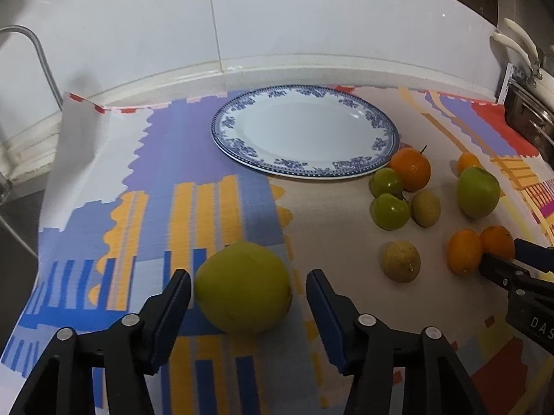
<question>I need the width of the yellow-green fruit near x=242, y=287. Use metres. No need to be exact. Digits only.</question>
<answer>0.05</answer>
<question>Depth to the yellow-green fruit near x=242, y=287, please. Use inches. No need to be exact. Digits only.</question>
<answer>4</answer>
